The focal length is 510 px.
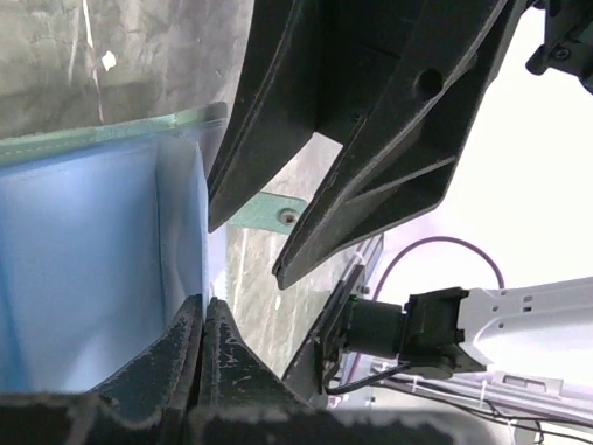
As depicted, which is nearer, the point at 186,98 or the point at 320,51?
the point at 320,51

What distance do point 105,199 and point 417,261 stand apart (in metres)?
0.76

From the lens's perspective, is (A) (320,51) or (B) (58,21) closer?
(B) (58,21)

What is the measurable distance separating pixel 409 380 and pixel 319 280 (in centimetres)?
50.2

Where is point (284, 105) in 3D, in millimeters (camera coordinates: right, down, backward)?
(-5, -45, -198)

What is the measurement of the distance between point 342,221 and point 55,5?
11.8cm

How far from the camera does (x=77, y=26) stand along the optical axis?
0.16 meters

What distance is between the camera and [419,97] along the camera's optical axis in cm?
16.4

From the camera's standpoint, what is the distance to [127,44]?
183 mm

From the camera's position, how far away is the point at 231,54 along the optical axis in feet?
0.88

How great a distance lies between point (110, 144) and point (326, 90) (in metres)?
0.10

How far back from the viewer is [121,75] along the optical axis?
0.18 m

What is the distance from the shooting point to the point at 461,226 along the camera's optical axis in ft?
2.65

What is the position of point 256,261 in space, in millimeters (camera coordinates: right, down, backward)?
(-27, 25, -329)

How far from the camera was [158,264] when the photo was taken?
17.2 cm

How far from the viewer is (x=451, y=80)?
0.529 feet

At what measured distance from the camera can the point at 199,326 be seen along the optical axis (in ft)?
0.37

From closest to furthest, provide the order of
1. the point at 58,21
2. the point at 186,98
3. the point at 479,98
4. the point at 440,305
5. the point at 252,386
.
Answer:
the point at 252,386
the point at 58,21
the point at 479,98
the point at 186,98
the point at 440,305

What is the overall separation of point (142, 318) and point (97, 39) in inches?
3.82

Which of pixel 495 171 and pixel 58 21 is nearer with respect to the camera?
pixel 58 21

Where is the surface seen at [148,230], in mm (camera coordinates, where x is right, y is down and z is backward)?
(-50, 3, -166)

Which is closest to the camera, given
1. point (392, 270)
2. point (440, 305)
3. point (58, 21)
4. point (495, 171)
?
point (58, 21)

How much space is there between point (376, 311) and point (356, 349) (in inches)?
1.93
